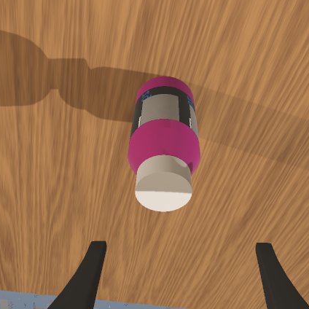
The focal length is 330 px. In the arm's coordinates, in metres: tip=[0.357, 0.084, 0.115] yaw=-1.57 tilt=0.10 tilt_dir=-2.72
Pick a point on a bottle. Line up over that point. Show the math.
Bottle: at (164, 143)
Where the gripper would land: (179, 196)
Gap right in the image ≈ -0.008 m
Gap up in the image ≈ 0.021 m
Image right, in the arm's axes = (cos(yaw), sin(yaw)) = (cos(-1.57), sin(-1.57)) = (0.001, -1.000)
Image up, in the arm's axes = (-sin(yaw), cos(yaw)) = (1.000, 0.001)
Move = gap right × image right + gap up × image up = -0.008 × (0.001, -1.000) + 0.021 × (1.000, 0.001) = (0.021, 0.008) m
Goal = tip + move = (0.357, 0.084) + (0.021, 0.008) = (0.378, 0.092) m
Length of the move = √(0.021² + 0.008²) = 0.022 m
Lined up already (within 0.02 m)? 0.022 ≥ 0.02, so no
